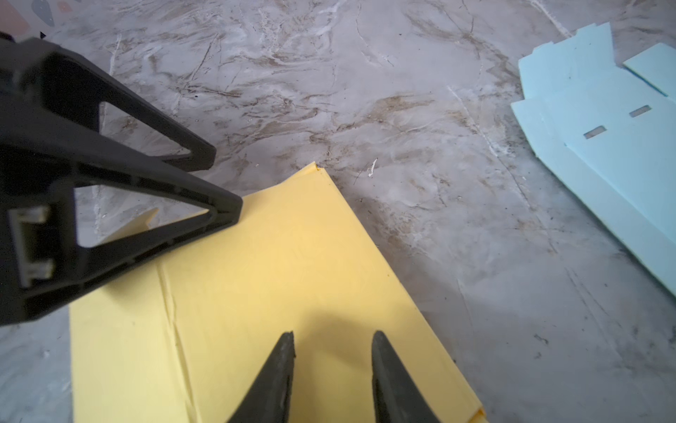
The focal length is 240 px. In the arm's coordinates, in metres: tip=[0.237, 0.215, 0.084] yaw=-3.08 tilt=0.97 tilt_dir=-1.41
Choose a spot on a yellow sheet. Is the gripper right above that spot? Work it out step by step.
Yellow sheet: pixel (174, 333)
Going straight down, the gripper lands at: (334, 344)
Error right in the image ≈ -0.073 m
Error up in the image ≈ 0.004 m
Image right, in the arm's axes = (cos(yaw), sin(yaw)) = (cos(-3.08), sin(-3.08)) = (-0.998, -0.062)
Image up, in the arm's axes = (-sin(yaw), cos(yaw)) = (0.062, -0.998)
Move = error right × image right + error up × image up = -0.073 × (-0.998, -0.062) + 0.004 × (0.062, -0.998) = (0.073, 0.001) m
Target = tip + move = (0.237, 0.215) + (0.073, 0.001) = (0.310, 0.216) m
Length of the move = √(0.073² + 0.001²) = 0.073 m
Lined up (within 0.02 m)? 0.073 ≥ 0.02, so no
